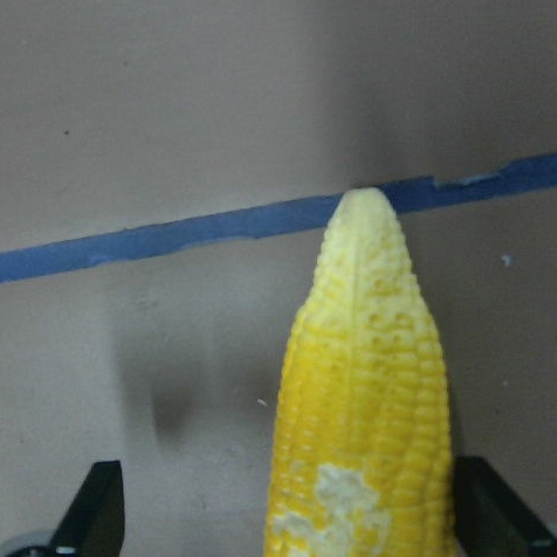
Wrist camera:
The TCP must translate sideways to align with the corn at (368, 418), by 0.7 in right.
